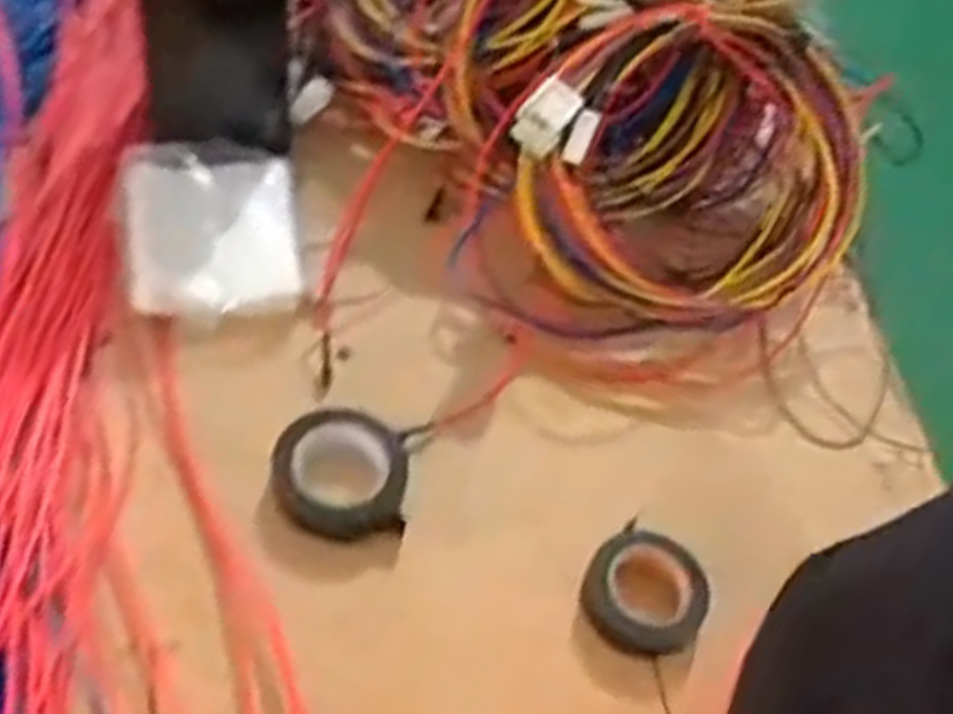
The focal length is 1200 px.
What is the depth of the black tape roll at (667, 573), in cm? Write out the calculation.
Endpoints: (585, 569), (704, 622)
Physical size ~ 5.8 cm
Size in pixels = sqrt((704 - 585)**2 + (622 - 569)**2) = 130 px
Distance from the camera = focal length * physical size / size in pixels = 1200 * 5.8 / 130 = 53.5 cm
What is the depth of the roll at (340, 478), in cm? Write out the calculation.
Endpoints: (269, 475), (409, 475)
Physical size ~ 6.5 cm
Size in pixels = 409 - 269 = 140 px
Distance from the camera = focal length * physical size / size in pixels = 1200 * 6.5 / 140 = 55.7 cm
